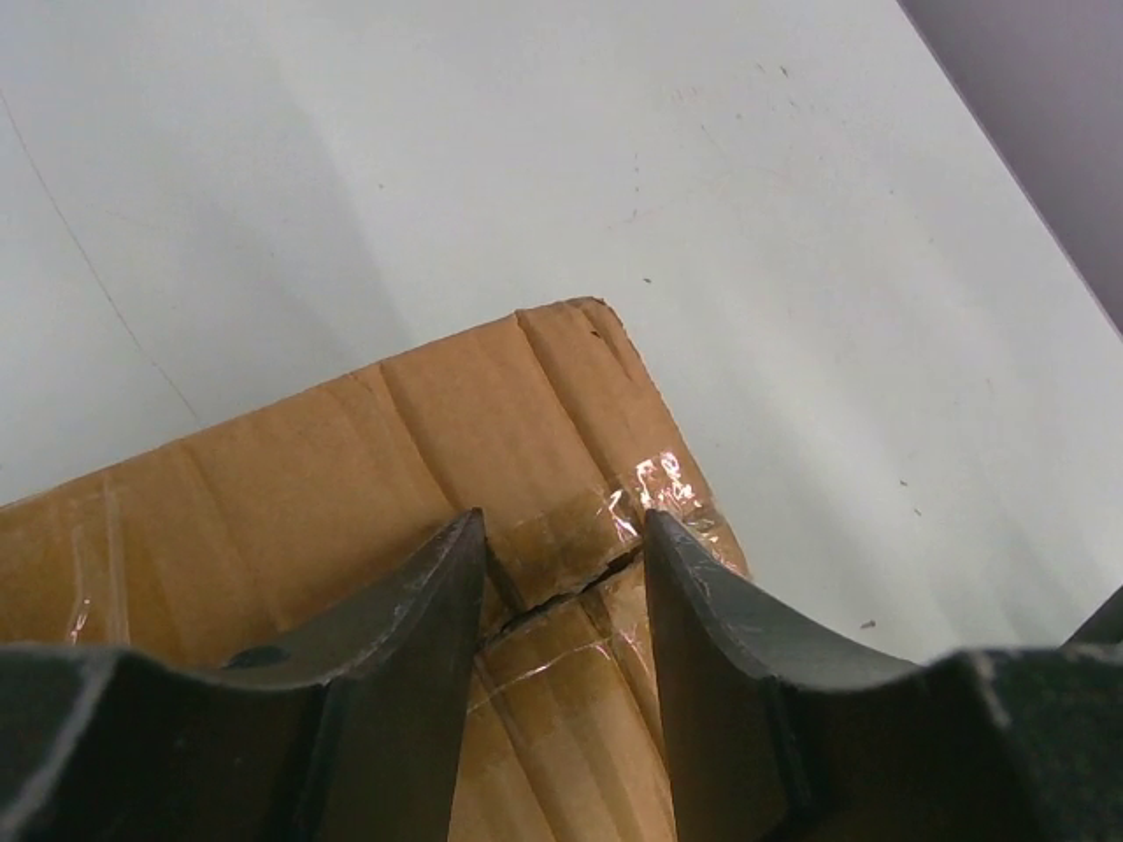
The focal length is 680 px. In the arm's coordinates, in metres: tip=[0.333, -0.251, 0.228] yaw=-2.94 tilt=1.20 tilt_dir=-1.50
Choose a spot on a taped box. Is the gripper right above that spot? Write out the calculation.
Taped box: at (204, 544)
Going straight down, the gripper lands at: (556, 518)
Offset right in the image: about -0.070 m
Offset up in the image: about -0.008 m
Image right, in the arm's axes = (cos(yaw), sin(yaw)) = (cos(-2.94), sin(-2.94)) = (-0.980, -0.200)
Image up, in the arm's axes = (-sin(yaw), cos(yaw)) = (0.200, -0.980)
Move = offset right * image right + offset up * image up = -0.070 * (-0.980, -0.200) + (-0.008) * (0.200, -0.980) = (0.067, 0.022) m
New position = tip + move = (0.333, -0.251) + (0.067, 0.022) = (0.400, -0.229) m
Distance to move = sqrt(0.067^2 + 0.022^2) = 0.071 m
Lined up (within 0.02 m)? 0.071 >= 0.02, so no
